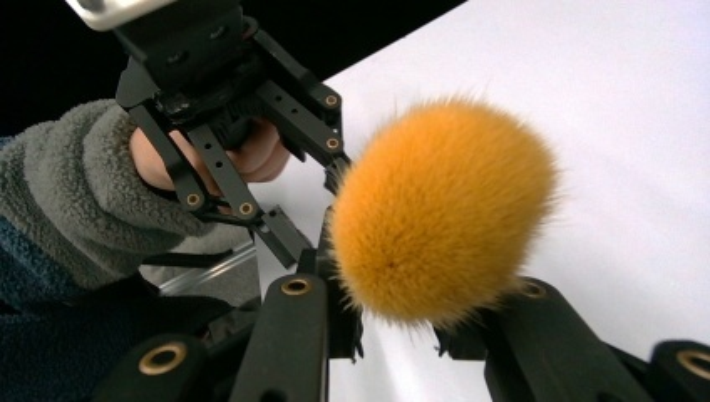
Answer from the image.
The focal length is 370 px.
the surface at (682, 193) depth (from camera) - 8.2 in.
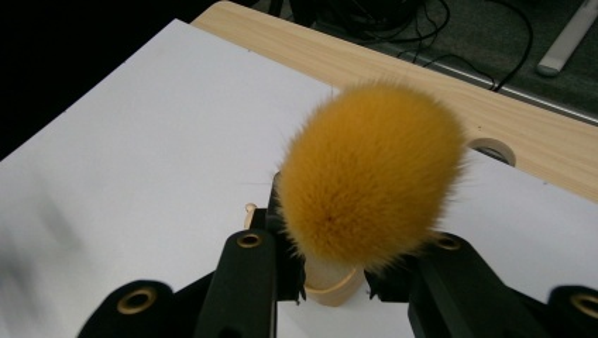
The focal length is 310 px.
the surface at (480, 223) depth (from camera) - 10.5 in.
